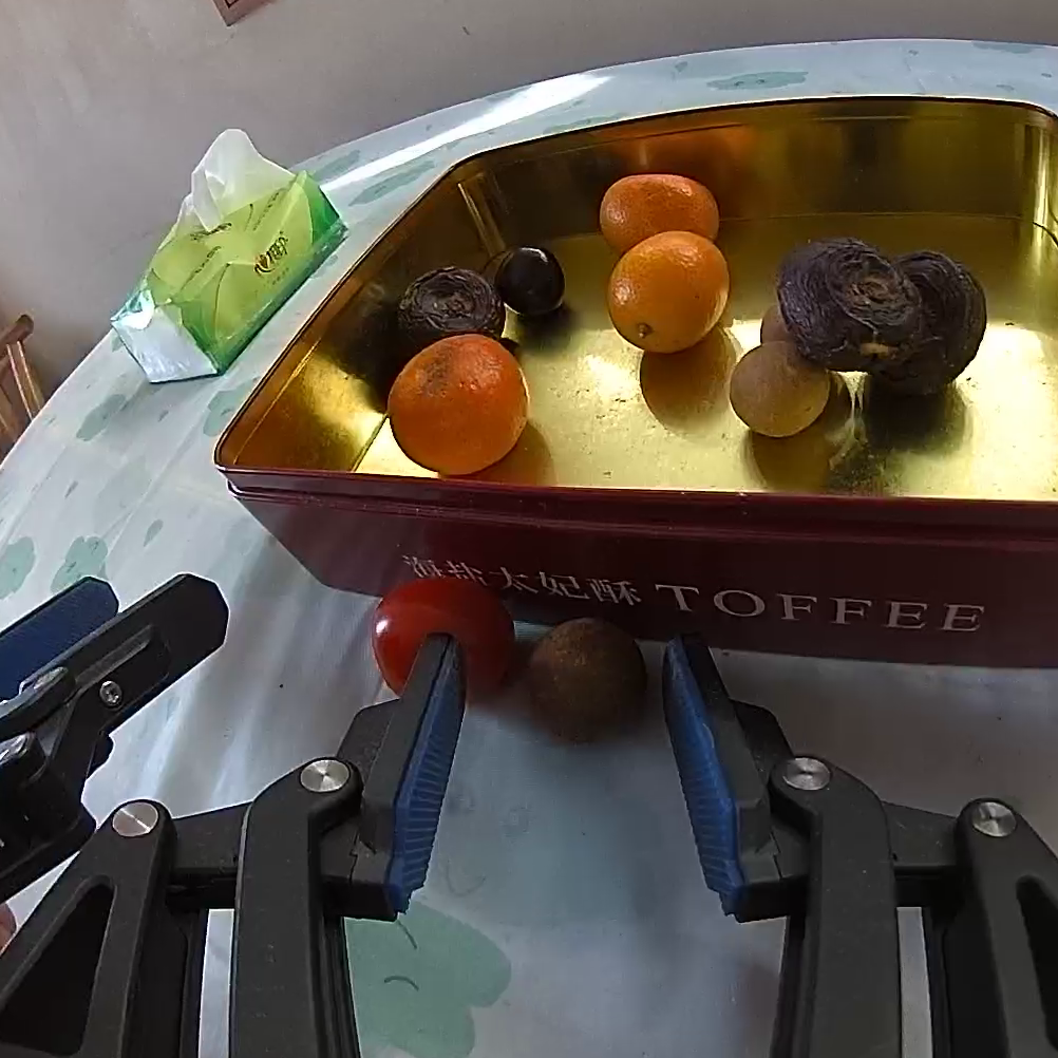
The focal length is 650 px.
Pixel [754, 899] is 0.04 m above the table.
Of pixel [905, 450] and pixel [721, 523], pixel [905, 450] is lower.
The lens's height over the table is 0.12 m.
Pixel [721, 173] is 0.02 m above the table.
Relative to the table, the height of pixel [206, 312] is 0.03 m.
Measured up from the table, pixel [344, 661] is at 0.00 m.
